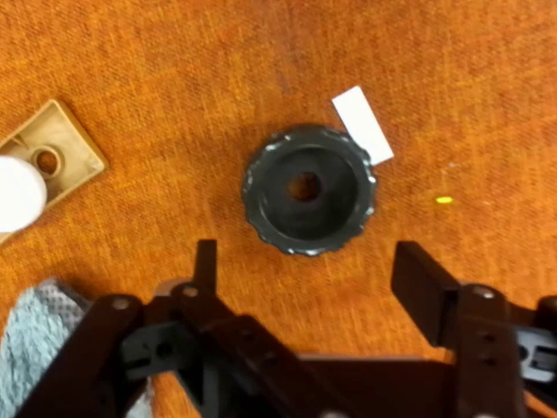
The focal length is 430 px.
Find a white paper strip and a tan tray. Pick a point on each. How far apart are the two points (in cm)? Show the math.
White paper strip: at (362, 125), depth ≈ 20.8 cm
Tan tray: at (71, 136), depth ≈ 22.2 cm
Difference in the image plane ≈ 14.8 cm
Depth difference = 22.2 - 20.8 = 1.4 cm
Straight-line distance = sqrt(difference in the image plane^2 + depth difference^2) = sqrt(14.8^2 + 1.4^2) = 14.9 cm
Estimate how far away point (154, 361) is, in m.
0.12
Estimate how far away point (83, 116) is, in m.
0.22
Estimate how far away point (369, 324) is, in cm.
23.3
